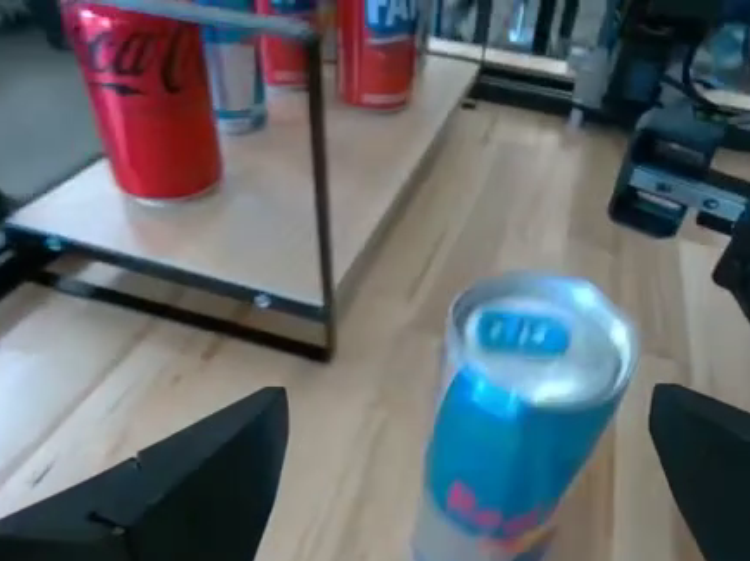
> How far back from the lens is the red can at pixel column 137, row 50? Reply in plain English.
Depth: 277 mm.
> The red can at pixel column 137, row 50 sideways from the fingers: how far? Reply in plain English.
Best guess: 154 mm to the left.
> Is the black frame rail at pixel column 30, row 240 positioned to the left or right of the gripper in this frame? Reply in plain English.
Left for the black frame rail at pixel column 30, row 240.
> In gripper-forward terms, how far away is the black frame rail at pixel column 30, row 240 from the tips? Reply in plain English.
Around 216 mm to go.
> vertical offset of the red can at pixel column 137, row 50 from the tool axis in the gripper's own frame? Reply in plain English.
Approximately 85 mm up.
